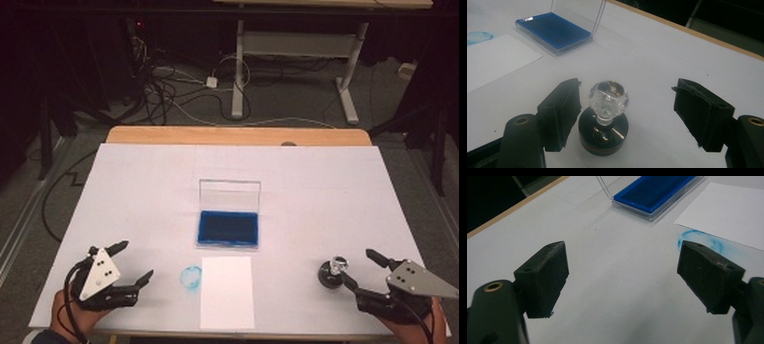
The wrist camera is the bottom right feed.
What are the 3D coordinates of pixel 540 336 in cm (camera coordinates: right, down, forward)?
(-7.6, 7.8, 15.3)

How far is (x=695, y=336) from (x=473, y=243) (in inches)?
16.59

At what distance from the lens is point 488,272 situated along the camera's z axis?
24.2cm

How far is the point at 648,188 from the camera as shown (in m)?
0.250

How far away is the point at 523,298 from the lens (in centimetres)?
6.9

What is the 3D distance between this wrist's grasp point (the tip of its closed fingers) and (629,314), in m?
0.069

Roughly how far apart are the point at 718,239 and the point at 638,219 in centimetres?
10.8

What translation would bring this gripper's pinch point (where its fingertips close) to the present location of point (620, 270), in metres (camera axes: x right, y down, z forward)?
(0.001, 0.016, 0.072)

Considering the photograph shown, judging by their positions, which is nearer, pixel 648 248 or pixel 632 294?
pixel 632 294

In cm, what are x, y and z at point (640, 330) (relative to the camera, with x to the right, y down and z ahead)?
(2.2, 6.2, 13.4)

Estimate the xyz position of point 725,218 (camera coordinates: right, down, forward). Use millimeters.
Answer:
(137, -52, 188)

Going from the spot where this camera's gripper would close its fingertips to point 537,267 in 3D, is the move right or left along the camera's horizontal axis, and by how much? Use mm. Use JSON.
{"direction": "left", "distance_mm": 41}

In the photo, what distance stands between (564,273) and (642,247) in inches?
4.66

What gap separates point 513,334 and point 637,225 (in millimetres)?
202

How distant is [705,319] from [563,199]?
0.341 meters

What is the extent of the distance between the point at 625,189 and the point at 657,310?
0.691ft

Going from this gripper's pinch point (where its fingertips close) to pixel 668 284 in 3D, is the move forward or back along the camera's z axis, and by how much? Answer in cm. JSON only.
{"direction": "forward", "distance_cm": 4.6}

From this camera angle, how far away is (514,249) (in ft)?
0.865

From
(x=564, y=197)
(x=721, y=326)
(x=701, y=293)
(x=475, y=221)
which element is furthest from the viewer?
(x=475, y=221)

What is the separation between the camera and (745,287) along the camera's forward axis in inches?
2.74

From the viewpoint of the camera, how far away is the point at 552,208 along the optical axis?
0.327m

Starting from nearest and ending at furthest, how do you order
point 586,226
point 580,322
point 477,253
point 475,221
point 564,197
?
point 580,322, point 586,226, point 477,253, point 564,197, point 475,221

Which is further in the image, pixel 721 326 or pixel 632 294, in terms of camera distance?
pixel 632 294

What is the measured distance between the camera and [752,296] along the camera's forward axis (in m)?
0.061

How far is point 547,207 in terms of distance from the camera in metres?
0.338

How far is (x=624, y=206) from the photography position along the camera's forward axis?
245 mm

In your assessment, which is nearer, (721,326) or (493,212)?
(721,326)
